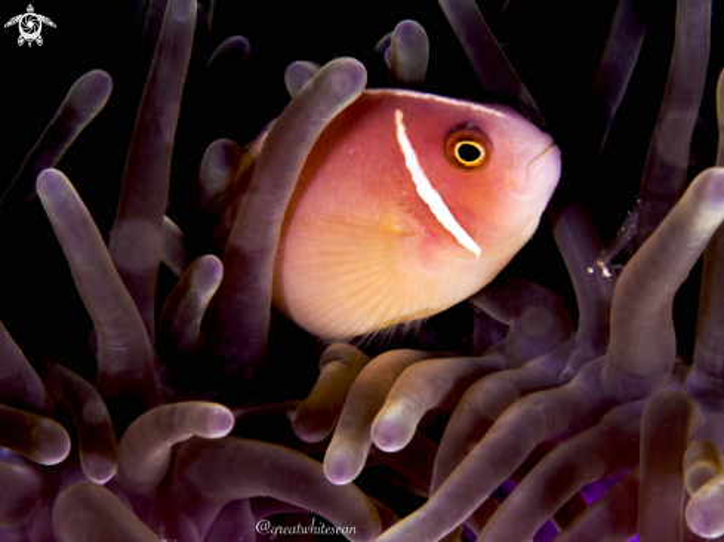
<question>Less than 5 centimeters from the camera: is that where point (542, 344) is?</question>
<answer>No.</answer>
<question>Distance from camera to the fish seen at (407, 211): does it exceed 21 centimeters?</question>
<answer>No.</answer>
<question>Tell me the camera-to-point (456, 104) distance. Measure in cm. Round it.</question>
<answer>10</answer>
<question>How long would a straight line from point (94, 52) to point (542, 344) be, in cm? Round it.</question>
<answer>7</answer>
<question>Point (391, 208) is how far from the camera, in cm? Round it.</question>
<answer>10</answer>
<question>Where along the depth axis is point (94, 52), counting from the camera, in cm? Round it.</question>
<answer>12</answer>
